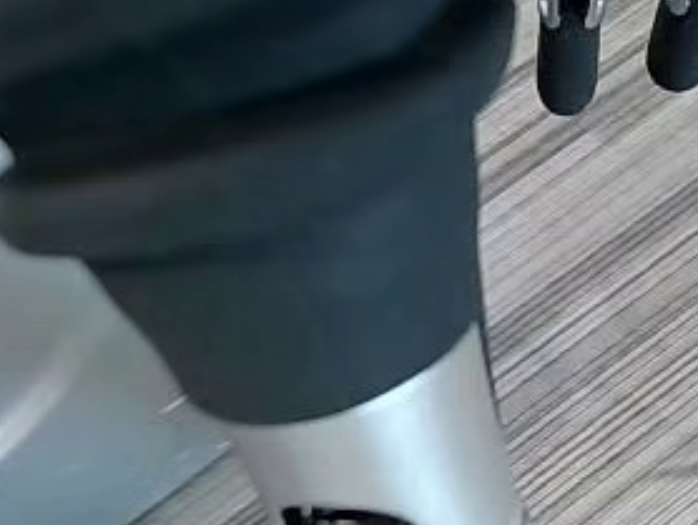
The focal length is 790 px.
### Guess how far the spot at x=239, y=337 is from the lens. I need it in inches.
2.6in

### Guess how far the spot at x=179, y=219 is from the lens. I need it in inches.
2.3in

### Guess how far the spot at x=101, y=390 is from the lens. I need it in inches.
19.4in

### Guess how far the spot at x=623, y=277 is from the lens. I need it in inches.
25.8in

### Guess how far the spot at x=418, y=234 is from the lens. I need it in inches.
2.5in

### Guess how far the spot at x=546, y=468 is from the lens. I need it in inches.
23.8in

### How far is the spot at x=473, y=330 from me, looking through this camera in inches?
3.1in

